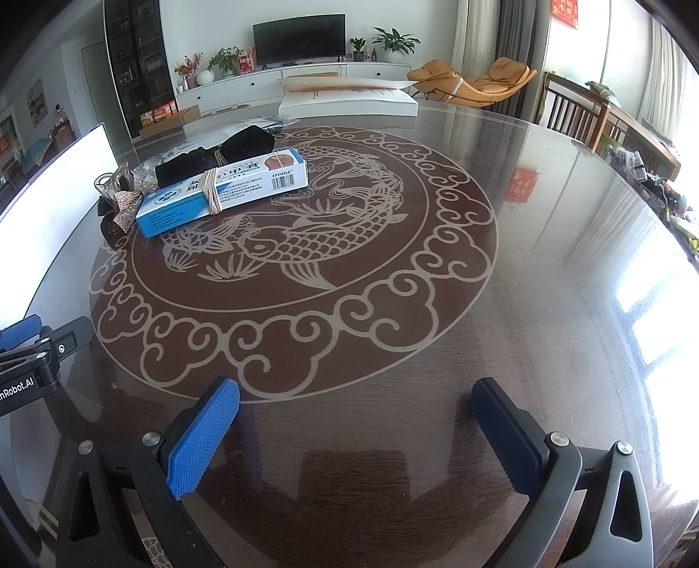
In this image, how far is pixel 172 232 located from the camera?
7.43 inches

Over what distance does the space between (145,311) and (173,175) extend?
130mm

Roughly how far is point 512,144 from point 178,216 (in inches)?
16.64

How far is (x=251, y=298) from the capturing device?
0.146 metres

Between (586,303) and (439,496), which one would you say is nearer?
(439,496)

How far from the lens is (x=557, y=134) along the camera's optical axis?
42.7 centimetres

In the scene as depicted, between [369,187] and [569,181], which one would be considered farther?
[569,181]

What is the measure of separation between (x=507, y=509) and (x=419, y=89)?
7.295 ft

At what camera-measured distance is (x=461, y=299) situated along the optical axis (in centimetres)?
14.3

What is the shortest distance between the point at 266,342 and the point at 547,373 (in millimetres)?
147

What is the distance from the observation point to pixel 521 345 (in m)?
0.124

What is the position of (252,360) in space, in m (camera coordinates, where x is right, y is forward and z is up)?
(-0.047, 0.122, -0.036)

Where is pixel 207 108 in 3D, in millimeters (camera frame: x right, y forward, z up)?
(-1502, 2208, 1893)

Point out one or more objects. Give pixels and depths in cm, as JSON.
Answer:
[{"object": "box", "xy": [223, 190], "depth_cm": 18.4}]

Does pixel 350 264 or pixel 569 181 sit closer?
pixel 350 264

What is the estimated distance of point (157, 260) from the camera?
0.169 meters

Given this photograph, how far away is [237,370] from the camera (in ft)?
0.391

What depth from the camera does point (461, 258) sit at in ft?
0.534
